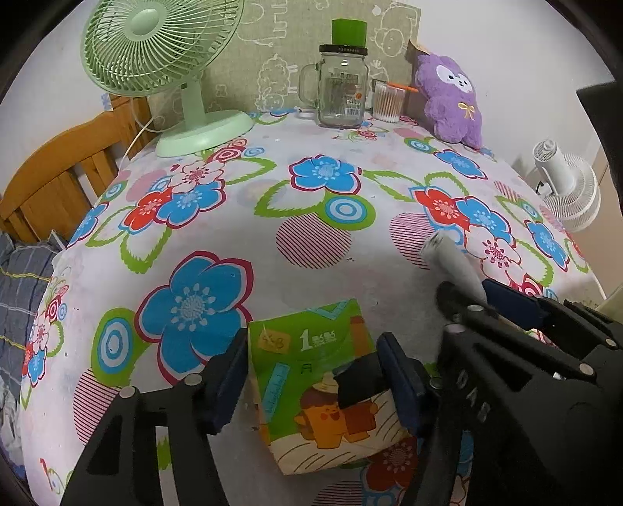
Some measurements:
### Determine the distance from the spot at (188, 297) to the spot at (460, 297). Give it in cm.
Close to 16.3cm.

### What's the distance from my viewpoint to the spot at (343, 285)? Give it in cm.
Roughly 14.9cm from the viewpoint.

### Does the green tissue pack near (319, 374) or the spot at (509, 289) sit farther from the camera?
Farther: the spot at (509, 289)

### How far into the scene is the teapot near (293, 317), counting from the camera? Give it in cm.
This image doesn't seem to have a teapot in it.

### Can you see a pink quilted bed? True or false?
false

